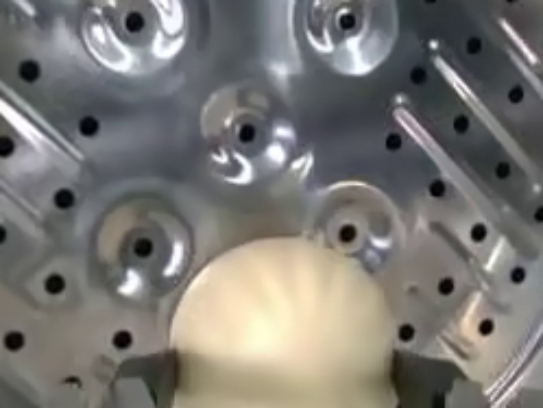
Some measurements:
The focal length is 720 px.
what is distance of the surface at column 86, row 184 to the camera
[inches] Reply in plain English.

Along the camera's viewing axis, the surface at column 86, row 184 is 8.9 inches out.

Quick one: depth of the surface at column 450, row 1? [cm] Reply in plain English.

The range from the camera to the surface at column 450, row 1 is 25.0 centimetres.

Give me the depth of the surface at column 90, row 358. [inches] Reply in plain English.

Measured from the camera, the surface at column 90, row 358 is 9.3 inches away.

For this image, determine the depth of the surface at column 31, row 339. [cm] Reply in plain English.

From the viewpoint of this photo, the surface at column 31, row 339 is 22.6 centimetres away.

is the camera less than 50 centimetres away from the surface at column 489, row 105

Yes

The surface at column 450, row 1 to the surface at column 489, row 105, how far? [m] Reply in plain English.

The estimated distance from the surface at column 489, row 105 to the surface at column 450, row 1 is 0.040 metres.

